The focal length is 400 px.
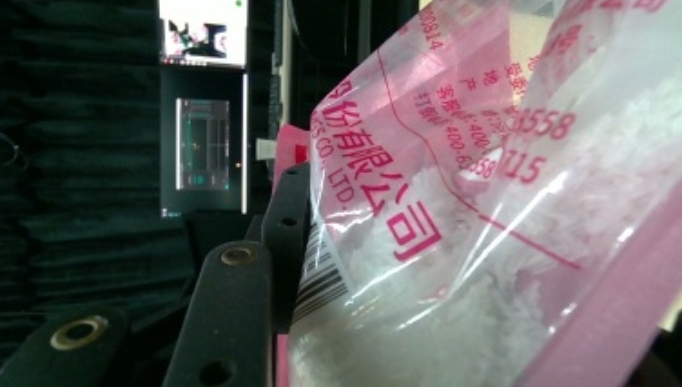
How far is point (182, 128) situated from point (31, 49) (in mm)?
885

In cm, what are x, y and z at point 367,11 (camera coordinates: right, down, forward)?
(8.7, -59.4, 129.0)

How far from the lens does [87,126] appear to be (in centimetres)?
191.0

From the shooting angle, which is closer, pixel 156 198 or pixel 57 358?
pixel 57 358

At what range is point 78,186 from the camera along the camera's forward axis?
6.330ft

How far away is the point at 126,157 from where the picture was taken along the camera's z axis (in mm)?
1947

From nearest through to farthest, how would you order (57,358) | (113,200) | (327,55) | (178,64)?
(57,358)
(327,55)
(178,64)
(113,200)

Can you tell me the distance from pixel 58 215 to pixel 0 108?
559 mm

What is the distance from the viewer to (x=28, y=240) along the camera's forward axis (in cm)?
191.7

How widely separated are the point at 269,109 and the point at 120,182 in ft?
2.81

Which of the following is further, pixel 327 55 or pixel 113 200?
pixel 113 200

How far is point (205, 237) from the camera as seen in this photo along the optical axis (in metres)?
1.79

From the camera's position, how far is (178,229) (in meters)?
2.01

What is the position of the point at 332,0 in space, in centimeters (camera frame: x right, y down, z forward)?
(-2.4, -57.8, 118.4)

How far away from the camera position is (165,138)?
1.68 meters

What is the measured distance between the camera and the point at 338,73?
1944 millimetres

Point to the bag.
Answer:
(503,231)

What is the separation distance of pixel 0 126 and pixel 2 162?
171 millimetres
